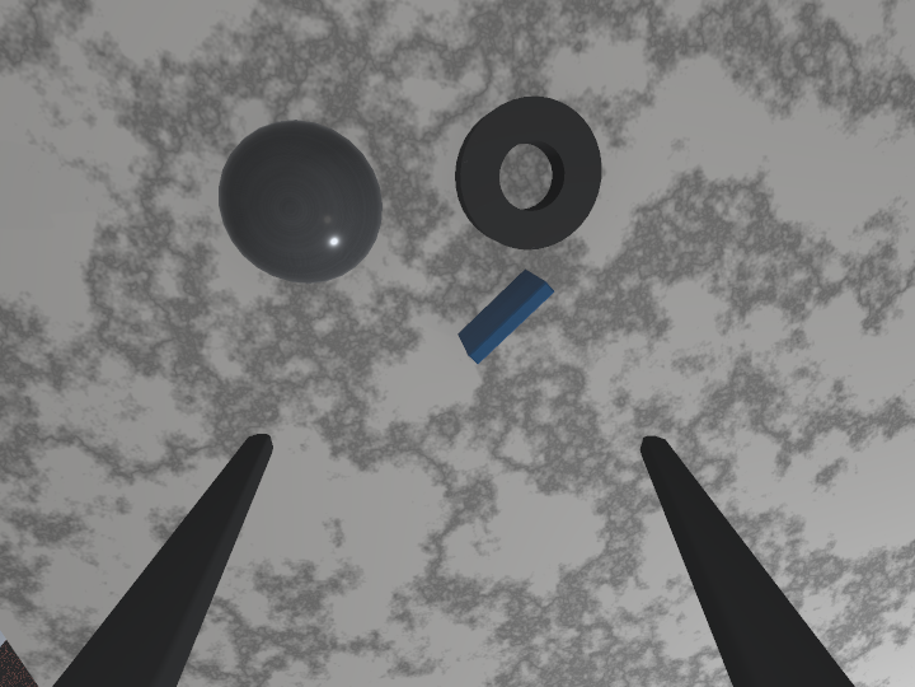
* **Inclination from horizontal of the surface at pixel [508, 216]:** 0 degrees
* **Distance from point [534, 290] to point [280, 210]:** 12 centimeters
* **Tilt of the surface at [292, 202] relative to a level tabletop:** 6 degrees
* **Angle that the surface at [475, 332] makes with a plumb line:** 0 degrees
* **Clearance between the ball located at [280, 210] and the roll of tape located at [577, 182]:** 4 centimeters
